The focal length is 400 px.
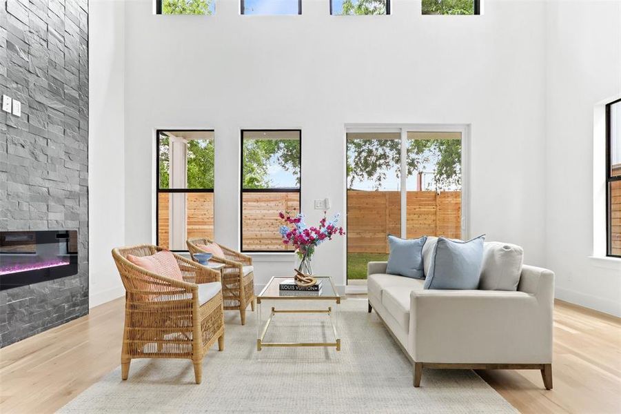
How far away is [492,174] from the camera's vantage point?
17.7ft

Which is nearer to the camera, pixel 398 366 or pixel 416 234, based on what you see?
pixel 398 366

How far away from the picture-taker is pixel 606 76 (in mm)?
4297

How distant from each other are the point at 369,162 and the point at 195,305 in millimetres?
3712

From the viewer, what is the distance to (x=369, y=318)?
13.1ft

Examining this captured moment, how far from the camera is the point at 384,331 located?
3504 mm

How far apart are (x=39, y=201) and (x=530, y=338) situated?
13.0ft

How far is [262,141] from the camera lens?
552 centimetres

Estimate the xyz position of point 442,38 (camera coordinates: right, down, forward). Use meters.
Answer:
(1.80, -2.28, 5.41)

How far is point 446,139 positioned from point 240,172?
2.89m

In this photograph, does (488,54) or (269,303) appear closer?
(269,303)

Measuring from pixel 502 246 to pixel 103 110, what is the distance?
4622mm

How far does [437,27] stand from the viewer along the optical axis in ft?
17.7

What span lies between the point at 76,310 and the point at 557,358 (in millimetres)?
4323

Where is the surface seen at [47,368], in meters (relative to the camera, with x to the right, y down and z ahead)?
(-1.78, 1.09, 2.69)

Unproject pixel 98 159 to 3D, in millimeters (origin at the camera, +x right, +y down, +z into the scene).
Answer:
(-2506, -566, 4707)

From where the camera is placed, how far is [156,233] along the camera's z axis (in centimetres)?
550

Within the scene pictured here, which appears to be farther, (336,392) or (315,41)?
(315,41)

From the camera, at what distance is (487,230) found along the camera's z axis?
537cm

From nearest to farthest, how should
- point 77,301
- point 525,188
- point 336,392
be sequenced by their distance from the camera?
point 336,392, point 77,301, point 525,188

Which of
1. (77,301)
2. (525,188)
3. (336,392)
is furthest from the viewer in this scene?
(525,188)

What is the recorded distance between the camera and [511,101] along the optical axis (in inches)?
213

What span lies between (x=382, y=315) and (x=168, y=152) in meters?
3.78
